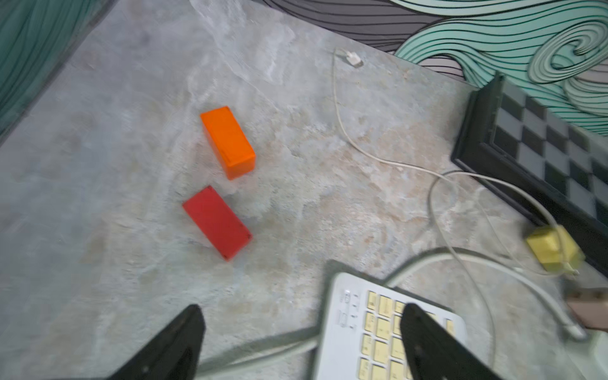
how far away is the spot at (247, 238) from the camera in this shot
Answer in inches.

Approx. 7.3 in

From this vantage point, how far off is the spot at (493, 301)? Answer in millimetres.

Approx. 242 mm

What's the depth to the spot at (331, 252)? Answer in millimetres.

Approx. 217 mm

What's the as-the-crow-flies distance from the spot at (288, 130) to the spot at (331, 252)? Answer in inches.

Approx. 5.6 in

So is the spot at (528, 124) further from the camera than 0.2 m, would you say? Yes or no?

Yes

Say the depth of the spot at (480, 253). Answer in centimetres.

Approx. 26.3 cm

